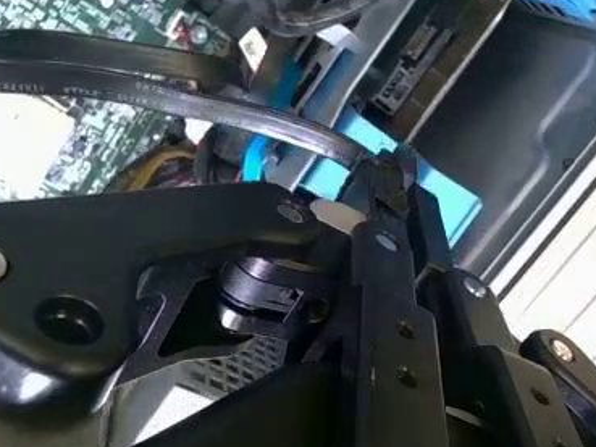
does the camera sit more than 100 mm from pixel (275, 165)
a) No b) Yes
b

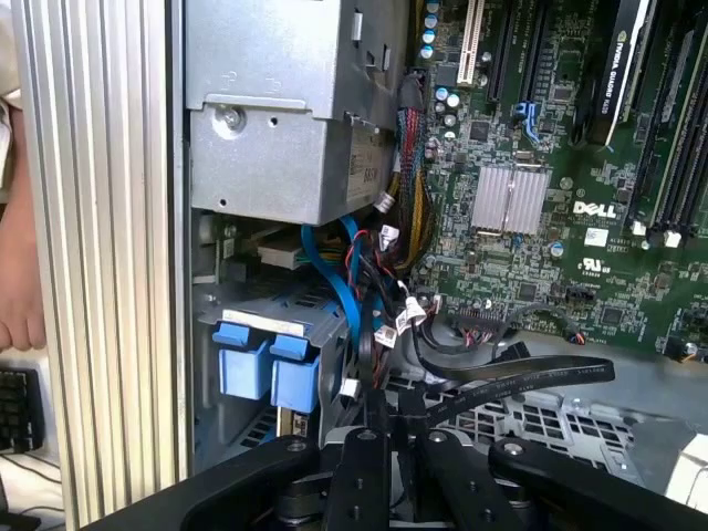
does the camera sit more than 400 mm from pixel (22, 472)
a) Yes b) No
a

